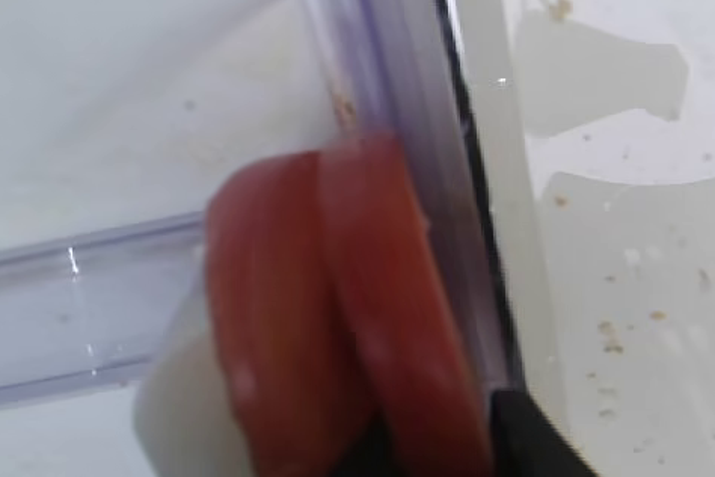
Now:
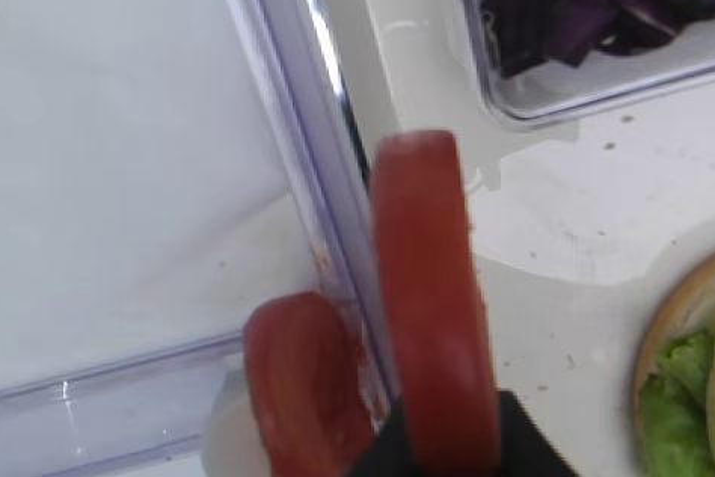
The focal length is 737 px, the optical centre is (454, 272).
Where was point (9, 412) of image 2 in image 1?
out of view
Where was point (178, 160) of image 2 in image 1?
out of view
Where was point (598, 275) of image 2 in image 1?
out of view
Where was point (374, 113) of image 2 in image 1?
out of view
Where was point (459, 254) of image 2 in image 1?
moved
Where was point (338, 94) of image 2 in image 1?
out of view
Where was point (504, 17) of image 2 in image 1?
out of view
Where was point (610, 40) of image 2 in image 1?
out of view
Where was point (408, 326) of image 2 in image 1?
moved
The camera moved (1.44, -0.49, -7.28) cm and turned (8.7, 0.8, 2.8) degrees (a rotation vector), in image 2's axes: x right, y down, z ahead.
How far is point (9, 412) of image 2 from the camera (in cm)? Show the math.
Same point in image 1: out of view, so can't triangulate
Depth by eye ≈ 22.1 cm
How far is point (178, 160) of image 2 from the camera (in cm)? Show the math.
Same point in image 1: out of view, so can't triangulate
Depth by eye ≈ 19.6 cm
